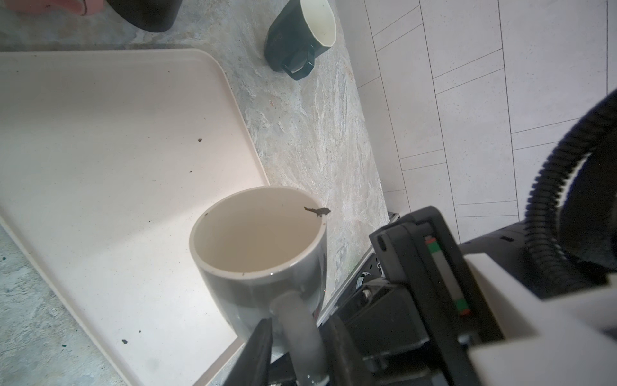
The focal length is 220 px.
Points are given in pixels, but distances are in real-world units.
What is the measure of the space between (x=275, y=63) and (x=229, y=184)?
22.7 centimetres

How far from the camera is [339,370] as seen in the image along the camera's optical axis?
66 mm

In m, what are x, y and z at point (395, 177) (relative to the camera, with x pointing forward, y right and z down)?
(0.723, 0.326, -0.086)

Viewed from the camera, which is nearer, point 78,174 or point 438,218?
point 438,218

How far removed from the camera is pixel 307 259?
0.103 meters

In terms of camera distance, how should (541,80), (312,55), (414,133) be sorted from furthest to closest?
(414,133)
(541,80)
(312,55)

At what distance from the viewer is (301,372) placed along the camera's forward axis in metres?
0.080

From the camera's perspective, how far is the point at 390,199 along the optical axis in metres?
0.762

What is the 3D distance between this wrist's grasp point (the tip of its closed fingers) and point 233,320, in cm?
3.9

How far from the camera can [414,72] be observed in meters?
0.582

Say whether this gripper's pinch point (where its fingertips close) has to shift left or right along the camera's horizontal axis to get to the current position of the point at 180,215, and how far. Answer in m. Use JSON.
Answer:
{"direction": "left", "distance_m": 0.153}

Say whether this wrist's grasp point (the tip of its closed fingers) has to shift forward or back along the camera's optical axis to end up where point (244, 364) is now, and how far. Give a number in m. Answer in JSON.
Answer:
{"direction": "back", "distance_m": 0.028}

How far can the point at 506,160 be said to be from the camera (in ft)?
1.750

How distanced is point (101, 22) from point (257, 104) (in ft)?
0.671

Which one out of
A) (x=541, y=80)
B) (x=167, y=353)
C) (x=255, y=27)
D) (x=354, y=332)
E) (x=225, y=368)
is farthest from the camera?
(x=541, y=80)

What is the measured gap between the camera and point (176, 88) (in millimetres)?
289

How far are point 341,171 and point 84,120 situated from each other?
458 mm

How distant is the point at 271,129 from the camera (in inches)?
15.62

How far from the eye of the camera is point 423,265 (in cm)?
9.1

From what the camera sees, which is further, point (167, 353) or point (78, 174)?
point (167, 353)

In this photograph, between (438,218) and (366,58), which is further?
(366,58)

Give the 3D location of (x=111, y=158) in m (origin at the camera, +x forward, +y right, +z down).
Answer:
(0.239, -0.207, -0.050)

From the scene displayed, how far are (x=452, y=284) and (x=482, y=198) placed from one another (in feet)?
2.210

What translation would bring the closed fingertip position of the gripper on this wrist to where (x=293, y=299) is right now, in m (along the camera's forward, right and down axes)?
(0.003, -0.001, -0.011)

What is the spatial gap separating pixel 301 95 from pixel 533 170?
0.574m

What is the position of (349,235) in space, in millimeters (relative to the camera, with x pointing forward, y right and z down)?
(552, 132, 72)

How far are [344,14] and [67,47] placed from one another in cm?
66.6
